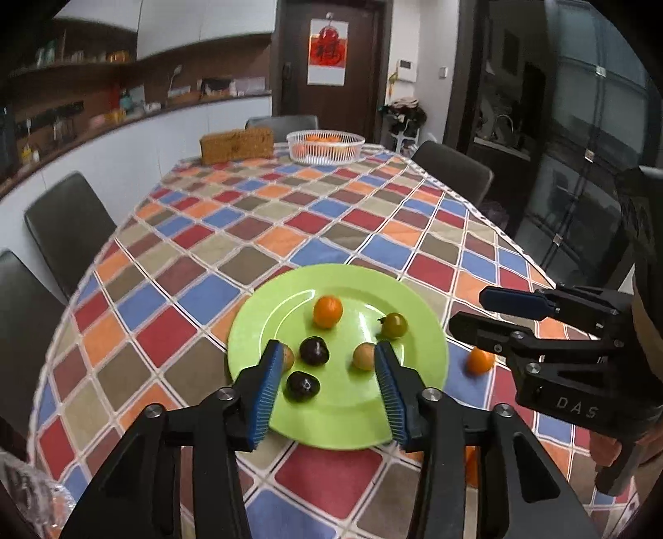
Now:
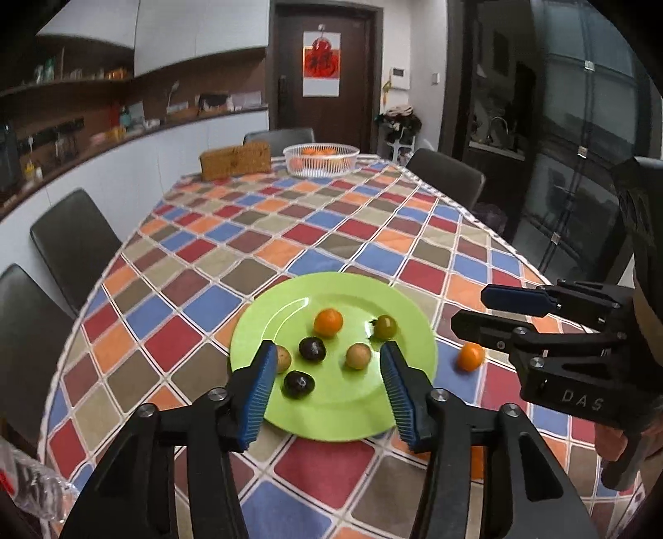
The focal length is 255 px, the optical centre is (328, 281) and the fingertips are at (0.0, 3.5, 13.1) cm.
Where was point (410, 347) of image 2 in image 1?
[419, 346]
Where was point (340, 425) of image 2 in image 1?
[346, 431]
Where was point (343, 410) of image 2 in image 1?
[349, 415]
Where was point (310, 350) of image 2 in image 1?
[313, 351]
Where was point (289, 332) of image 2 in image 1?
[290, 327]
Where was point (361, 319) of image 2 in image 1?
[366, 314]
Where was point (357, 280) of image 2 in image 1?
[363, 274]
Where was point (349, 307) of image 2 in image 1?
[354, 301]
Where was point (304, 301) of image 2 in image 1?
[308, 294]
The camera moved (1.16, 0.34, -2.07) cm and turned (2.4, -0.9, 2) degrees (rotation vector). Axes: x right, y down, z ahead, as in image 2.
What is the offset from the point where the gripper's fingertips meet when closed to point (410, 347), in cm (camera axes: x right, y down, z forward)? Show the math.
Match in image 1: (419, 346)
Lens distortion: too large to triangulate
Depth by eye: about 26.1 cm
Right of the camera: about 8.8 cm
Down from the camera: about 7.1 cm
Offset = (right, down, depth) - fingertips = (8.8, 7.1, 26.1) - (0.0, 3.5, 13.1) = (8.8, 3.6, 13.0) cm
Between the fingers? no
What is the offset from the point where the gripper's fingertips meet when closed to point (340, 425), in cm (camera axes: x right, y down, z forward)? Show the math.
Match in image 1: (346, 431)
Lens distortion: too large to triangulate
Depth by eye: about 19.3 cm
Right of the camera: about 1.0 cm
Down from the camera: about 12.2 cm
Offset = (right, down, depth) - fingertips = (1.0, 12.2, 19.3) - (0.0, 3.5, 13.1) = (1.0, 8.7, 6.2) cm
Between the fingers? no
